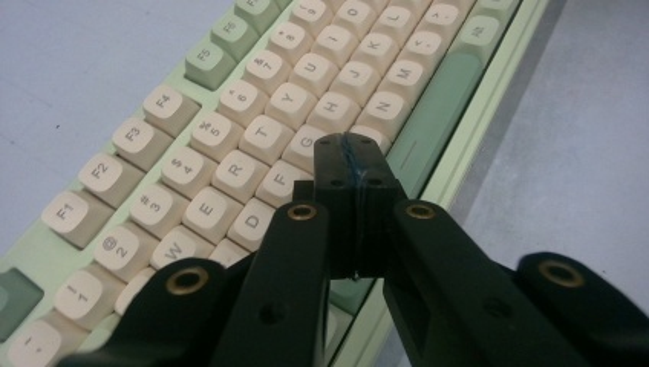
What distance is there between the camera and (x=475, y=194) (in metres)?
0.144

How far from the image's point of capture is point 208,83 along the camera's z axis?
0.151 metres

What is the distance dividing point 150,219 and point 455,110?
124 millimetres

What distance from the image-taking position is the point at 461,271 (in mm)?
60

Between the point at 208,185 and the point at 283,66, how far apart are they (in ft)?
0.202

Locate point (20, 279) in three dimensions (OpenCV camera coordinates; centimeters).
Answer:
(-11.3, 3.5, 12.3)

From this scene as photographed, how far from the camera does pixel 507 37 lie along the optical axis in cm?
15.1

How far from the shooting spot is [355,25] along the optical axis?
6.09 inches

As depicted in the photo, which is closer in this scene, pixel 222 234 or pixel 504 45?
pixel 222 234

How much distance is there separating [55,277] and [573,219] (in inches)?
8.02

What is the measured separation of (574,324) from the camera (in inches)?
2.02

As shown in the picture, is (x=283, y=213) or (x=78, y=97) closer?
(x=283, y=213)

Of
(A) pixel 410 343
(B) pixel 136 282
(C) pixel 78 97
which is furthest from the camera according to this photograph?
(C) pixel 78 97

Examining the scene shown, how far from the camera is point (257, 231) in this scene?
0.389 feet

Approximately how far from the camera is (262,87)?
0.479 feet

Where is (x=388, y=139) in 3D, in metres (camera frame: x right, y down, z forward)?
(0.025, -0.018, 0.132)

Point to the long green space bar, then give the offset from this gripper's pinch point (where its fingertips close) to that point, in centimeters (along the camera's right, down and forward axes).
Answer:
(437, 115), offset (4.0, -2.2, 2.3)

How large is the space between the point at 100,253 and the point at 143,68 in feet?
0.457
